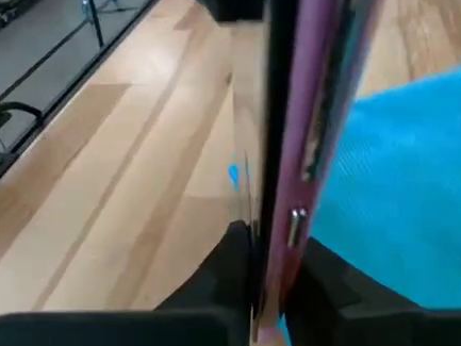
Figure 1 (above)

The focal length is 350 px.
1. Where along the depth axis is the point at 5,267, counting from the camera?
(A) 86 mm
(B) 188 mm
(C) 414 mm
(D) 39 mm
B
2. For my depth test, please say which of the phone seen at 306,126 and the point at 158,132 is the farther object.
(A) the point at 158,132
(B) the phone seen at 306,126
A
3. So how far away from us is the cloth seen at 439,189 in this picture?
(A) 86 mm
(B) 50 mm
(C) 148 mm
C
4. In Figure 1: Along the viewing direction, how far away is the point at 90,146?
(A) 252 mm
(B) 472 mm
A
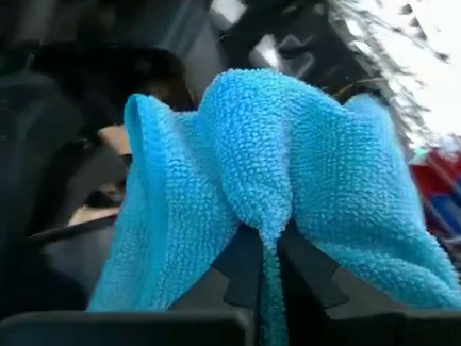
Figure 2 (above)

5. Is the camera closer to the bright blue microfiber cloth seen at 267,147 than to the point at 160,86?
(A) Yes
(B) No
A
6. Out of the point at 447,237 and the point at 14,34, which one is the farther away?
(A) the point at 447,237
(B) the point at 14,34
A
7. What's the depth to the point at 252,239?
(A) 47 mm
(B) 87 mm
B
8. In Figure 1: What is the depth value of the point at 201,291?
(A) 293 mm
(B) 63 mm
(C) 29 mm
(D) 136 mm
B
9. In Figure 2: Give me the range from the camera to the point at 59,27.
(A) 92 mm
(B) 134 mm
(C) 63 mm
B
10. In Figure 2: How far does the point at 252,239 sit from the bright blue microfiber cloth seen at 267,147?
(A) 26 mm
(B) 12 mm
A
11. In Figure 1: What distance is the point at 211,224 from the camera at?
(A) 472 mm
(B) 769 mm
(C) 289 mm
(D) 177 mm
D
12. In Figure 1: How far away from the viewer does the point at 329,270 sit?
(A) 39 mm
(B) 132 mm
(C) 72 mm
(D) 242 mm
C
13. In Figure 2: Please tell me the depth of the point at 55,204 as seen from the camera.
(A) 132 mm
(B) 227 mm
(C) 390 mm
A
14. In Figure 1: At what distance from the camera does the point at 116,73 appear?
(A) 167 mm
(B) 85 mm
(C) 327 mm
C
